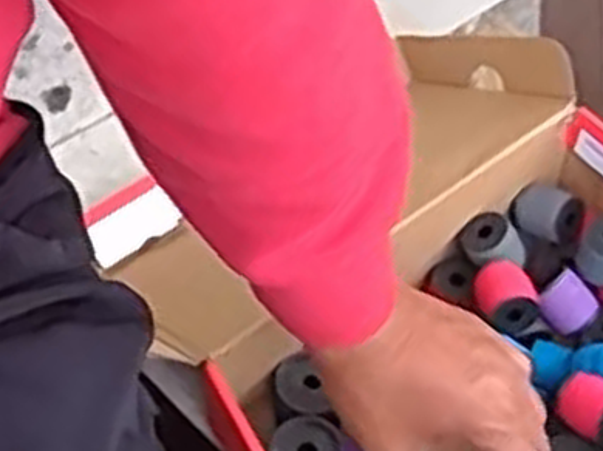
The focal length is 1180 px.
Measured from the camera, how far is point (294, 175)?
43.1 cm

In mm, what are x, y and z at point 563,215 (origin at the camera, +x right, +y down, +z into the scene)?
(176, -7, 783)

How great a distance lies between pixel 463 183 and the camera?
2.495 feet

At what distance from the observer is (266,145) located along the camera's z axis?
1.339ft

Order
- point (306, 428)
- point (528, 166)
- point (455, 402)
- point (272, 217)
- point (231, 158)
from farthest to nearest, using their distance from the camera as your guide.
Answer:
point (528, 166)
point (306, 428)
point (455, 402)
point (272, 217)
point (231, 158)

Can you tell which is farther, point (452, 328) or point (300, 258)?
point (452, 328)

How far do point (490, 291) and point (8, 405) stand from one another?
17.30 inches

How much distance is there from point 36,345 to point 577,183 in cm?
51.1

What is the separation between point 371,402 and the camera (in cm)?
58.3

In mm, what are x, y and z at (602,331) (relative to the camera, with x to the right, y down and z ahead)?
(193, 68, 747)

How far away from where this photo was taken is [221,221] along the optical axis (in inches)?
19.27

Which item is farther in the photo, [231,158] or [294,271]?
[294,271]

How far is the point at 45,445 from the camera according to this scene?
1.076 feet

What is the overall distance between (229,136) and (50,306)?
8.5cm

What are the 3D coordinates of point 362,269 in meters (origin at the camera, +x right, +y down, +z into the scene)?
(0.027, 0.020, 0.527)

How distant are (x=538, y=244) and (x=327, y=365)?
255 millimetres

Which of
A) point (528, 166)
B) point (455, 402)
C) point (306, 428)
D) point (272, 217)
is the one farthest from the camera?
point (528, 166)

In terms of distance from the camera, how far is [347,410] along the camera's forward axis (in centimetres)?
59.1

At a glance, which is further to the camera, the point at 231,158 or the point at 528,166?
the point at 528,166

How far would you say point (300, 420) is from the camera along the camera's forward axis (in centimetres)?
70.2

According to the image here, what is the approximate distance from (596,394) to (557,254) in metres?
0.128

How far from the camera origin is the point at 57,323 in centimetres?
37.2

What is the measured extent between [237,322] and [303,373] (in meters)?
0.079
